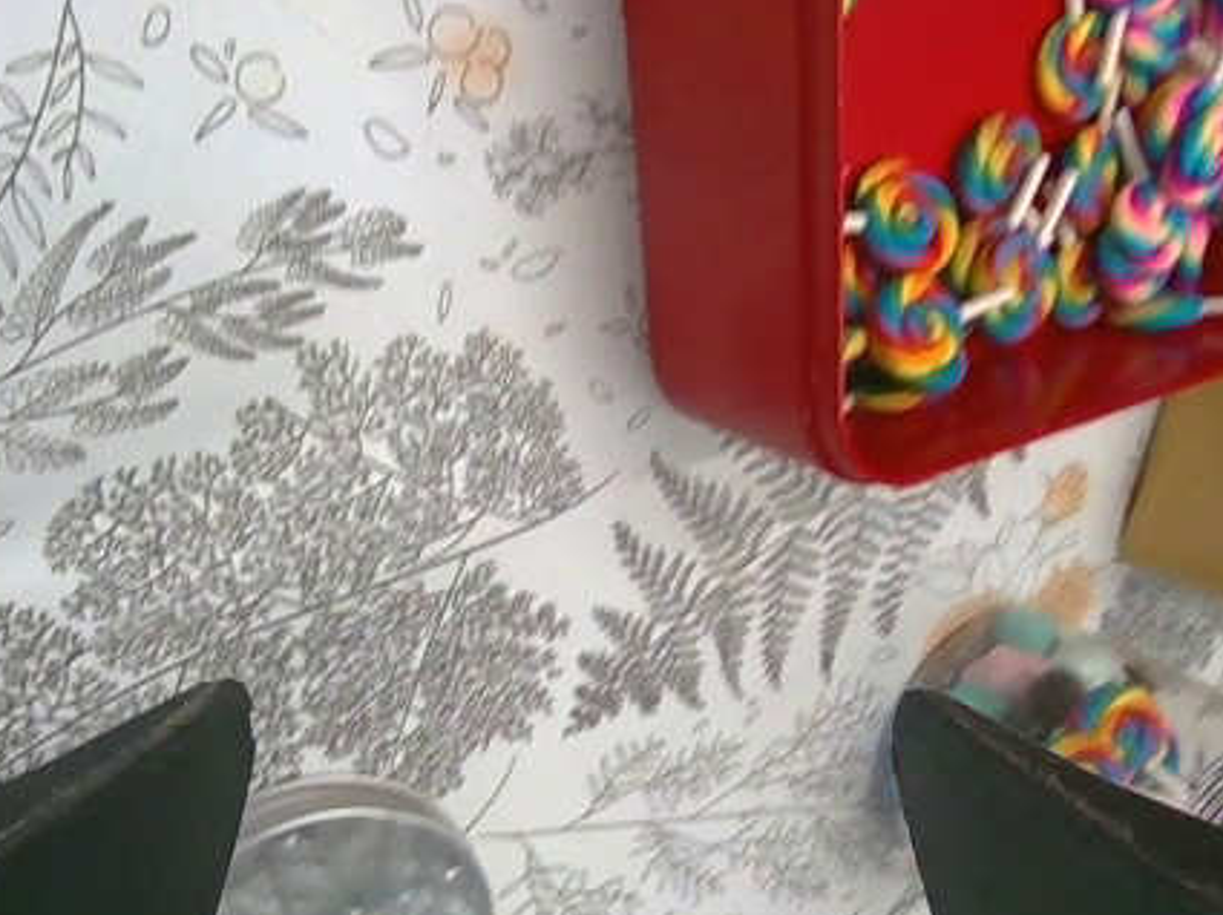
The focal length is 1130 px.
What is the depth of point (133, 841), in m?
0.112
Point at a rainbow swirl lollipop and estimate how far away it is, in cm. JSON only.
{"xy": [1002, 148], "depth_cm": 26.6}
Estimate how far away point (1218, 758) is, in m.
0.297
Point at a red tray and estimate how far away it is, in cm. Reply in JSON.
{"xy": [761, 113], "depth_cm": 19.1}
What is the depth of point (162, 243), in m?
0.193
